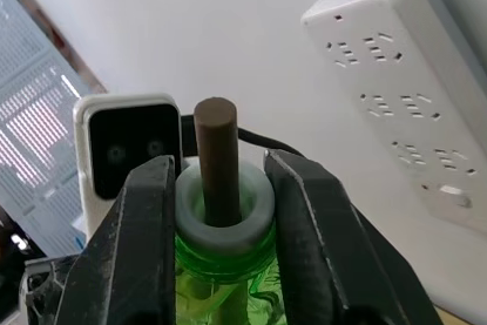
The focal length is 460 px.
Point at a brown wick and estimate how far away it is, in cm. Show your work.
Pixel: (218, 160)
Edges: (214, 97), (222, 226)
Apparent span = sqrt((222 - 214)**2 + (226 - 97)**2) = 129 px
Actual span ~ 2.5 cm
Depth = focal length * actual span / apparent span = 460 * 2.5 / 129 = 8.9 cm
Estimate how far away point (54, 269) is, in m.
0.258
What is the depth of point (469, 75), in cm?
22.9
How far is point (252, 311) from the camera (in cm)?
9.4
